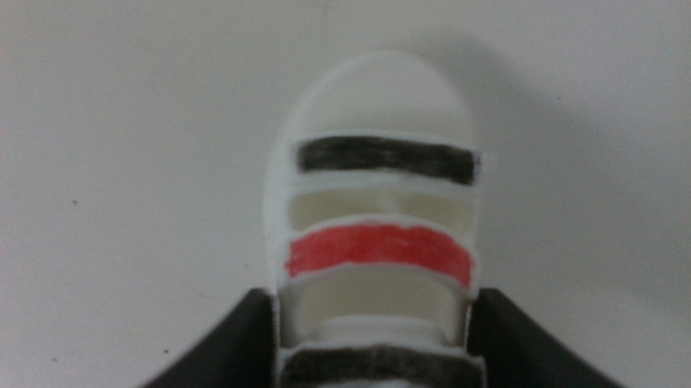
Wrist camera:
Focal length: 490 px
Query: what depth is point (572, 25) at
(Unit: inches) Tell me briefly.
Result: The z-distance from the camera to point (572, 25) is 6.1 in.
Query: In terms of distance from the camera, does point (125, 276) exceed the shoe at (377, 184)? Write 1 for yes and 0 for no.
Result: 1
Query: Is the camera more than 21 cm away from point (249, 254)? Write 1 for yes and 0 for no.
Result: 0
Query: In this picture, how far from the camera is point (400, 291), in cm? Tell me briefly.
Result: In camera coordinates, point (400, 291) has a depth of 9.6 cm.
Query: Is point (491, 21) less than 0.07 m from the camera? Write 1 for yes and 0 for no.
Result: 0
